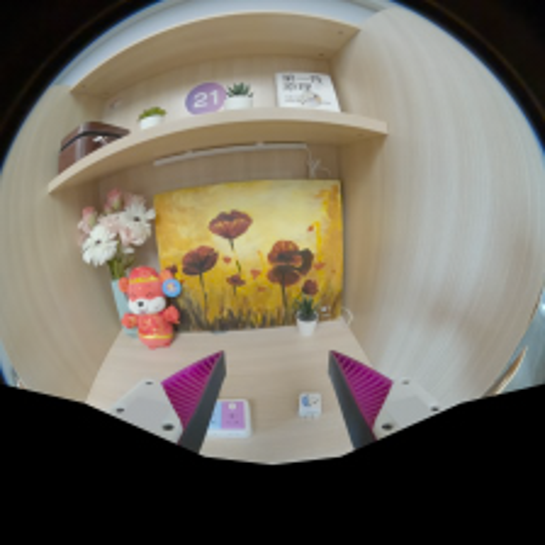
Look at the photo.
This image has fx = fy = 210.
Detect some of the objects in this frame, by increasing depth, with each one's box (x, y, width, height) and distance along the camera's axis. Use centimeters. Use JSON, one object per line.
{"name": "small potted plant", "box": [139, 107, 26, 22], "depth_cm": 28.6}
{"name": "small potted plant", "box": [224, 83, 29, 26], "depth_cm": 28.8}
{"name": "white and purple box", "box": [207, 399, 44, 39], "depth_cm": 31.1}
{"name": "small white box", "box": [299, 392, 22, 26], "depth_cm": 34.2}
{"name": "flower bouquet", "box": [78, 190, 78, 129], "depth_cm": 40.1}
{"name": "light blue vase", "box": [112, 280, 27, 58], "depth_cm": 48.2}
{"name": "red plush toy", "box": [119, 268, 61, 80], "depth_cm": 48.9}
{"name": "poppy flower painting", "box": [153, 180, 190, 151], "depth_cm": 53.6}
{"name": "small potted plant", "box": [294, 280, 25, 56], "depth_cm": 55.2}

